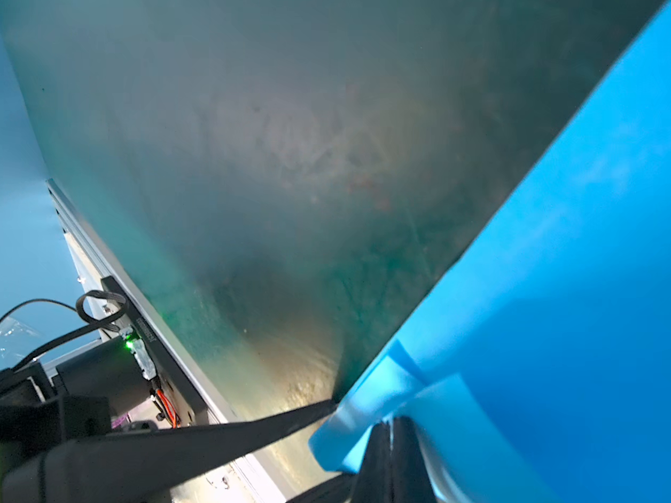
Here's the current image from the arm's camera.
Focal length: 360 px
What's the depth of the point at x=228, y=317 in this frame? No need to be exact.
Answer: 8in.
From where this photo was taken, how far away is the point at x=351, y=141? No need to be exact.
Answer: 4in.
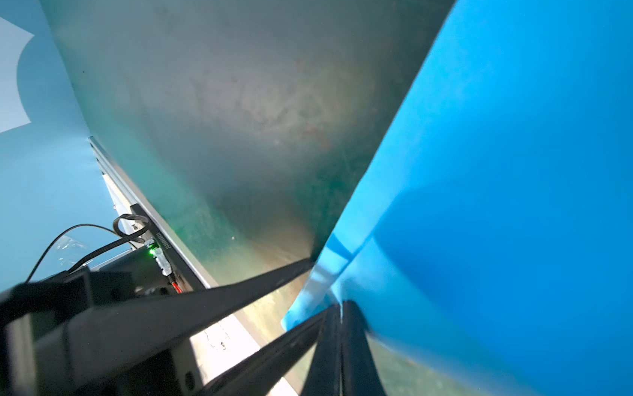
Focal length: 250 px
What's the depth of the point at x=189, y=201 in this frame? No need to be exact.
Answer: 9in.
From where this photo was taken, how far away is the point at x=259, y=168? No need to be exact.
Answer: 5in.
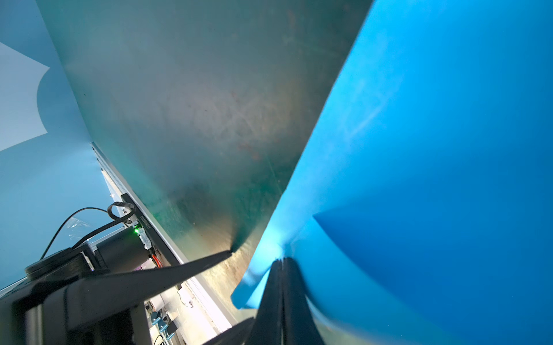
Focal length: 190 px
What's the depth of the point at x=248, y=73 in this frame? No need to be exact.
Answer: 3in.
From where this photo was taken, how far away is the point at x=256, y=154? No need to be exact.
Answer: 3in.
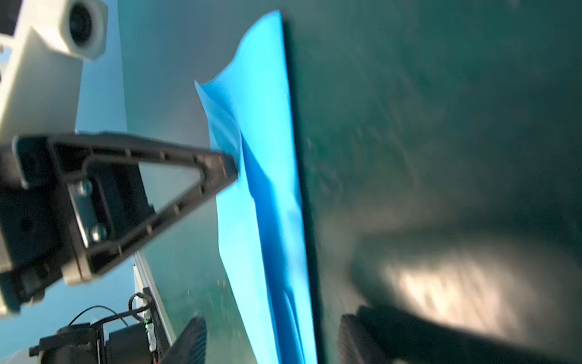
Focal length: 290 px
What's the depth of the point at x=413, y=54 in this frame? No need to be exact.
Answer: 3in.
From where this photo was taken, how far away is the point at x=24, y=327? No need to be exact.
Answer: 23in.
